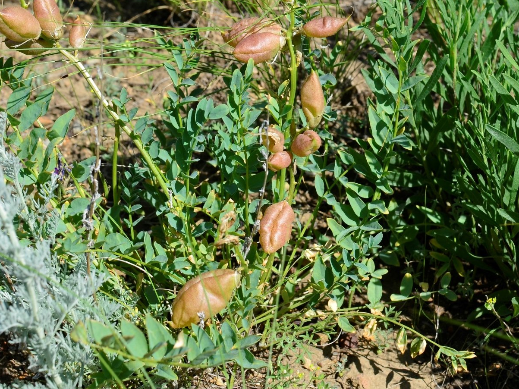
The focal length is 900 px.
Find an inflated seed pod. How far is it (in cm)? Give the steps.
Location: (203, 297)
Endpoints: (170, 323), (237, 271)
Apparent size = sqrt((237 - 170)**2 + (323 - 271)**2) = 85 px
True size ~ 3.9 cm
Depth = focal length * true size / apparent size = 900 * 3.9 / 85 = 41.3 cm
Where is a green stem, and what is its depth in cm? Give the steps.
Location: (117, 120)
Endpoints: (60, 47), (170, 197)
Apparent size = sqrt((170 - 60)**2 + (197 - 47)**2) = 186 px
True size ~ 9.2 cm
Depth = focal length * true size / apparent size = 900 * 9.2 / 186 = 44.5 cm
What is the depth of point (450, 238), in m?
0.497
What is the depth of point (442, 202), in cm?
51.5
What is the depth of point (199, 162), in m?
0.580
